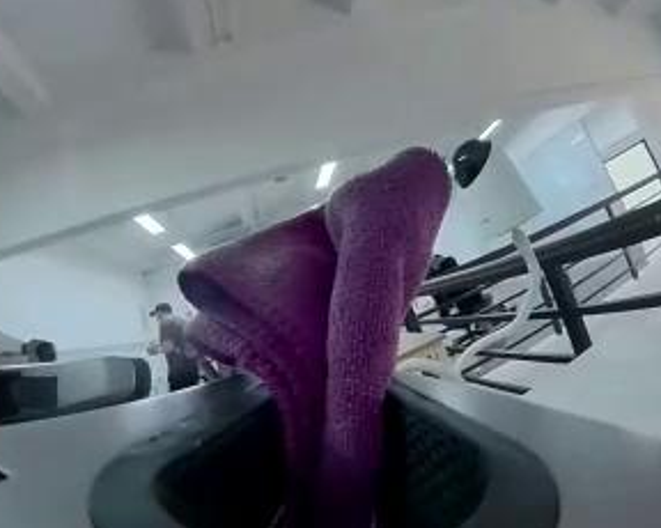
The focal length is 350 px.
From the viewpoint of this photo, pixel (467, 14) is 3.259m away.
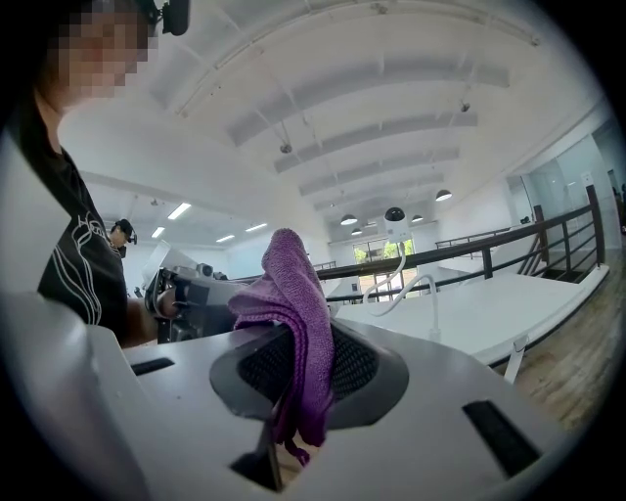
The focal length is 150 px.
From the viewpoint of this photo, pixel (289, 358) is 0.086m away.
